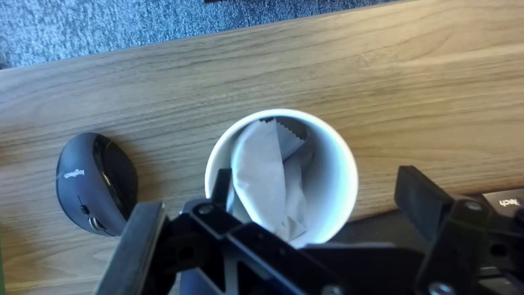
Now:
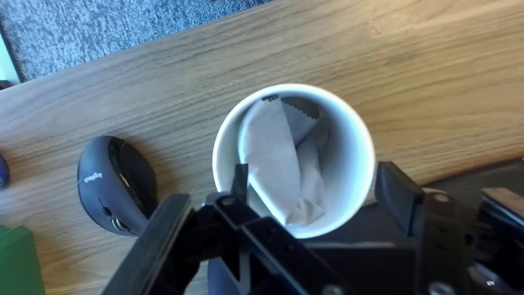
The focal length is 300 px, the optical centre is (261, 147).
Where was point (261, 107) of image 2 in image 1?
[257, 127]
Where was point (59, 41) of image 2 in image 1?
[40, 22]
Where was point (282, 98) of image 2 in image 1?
[276, 119]
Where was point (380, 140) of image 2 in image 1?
[359, 164]
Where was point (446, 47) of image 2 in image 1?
[425, 86]
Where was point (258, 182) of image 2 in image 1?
[247, 197]
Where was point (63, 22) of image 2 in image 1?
[46, 3]
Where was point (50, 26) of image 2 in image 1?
[31, 5]
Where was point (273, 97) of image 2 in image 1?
[270, 119]
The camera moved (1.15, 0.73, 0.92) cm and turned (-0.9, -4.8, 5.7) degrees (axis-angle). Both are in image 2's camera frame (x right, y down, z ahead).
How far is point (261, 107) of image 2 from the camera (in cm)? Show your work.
Match in image 1: (257, 127)
Lens distortion: small
Corrected for the turn = (257, 127) rotated by (0.9, 4.8, -5.7) degrees = (280, 121)
Disparity in x = 280 - 261 = 19 px
Pixels from centre = 280 - 261 = 19 px
Depth = (focal length * move right - pixels from centre * move ahead) / disparity = (300 * 1.15 - 19 * 0.92) / 19 = (345 - 17.48) / 19 = 327.52 / 19 = 17.2 cm
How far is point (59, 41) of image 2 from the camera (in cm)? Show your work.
Match in image 1: (40, 22)
Lens distortion: small
Corrected for the turn = (40, 22) rotated by (0.9, 4.8, -5.7) degrees = (65, 44)
Disparity in x = 65 - 59 = 6 px, too small to triangulate
Depth by eye: about 104.3 cm
